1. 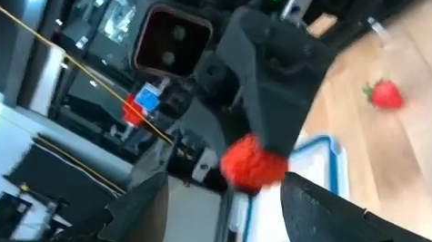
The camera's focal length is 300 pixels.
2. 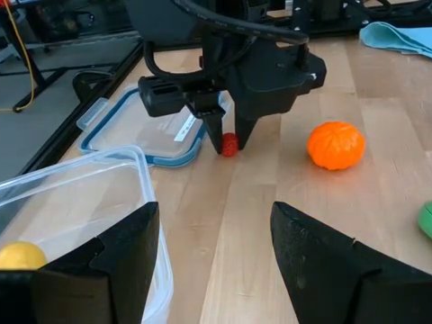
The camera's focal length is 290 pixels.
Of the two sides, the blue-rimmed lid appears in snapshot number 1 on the right.
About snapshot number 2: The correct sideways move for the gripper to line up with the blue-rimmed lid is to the left.
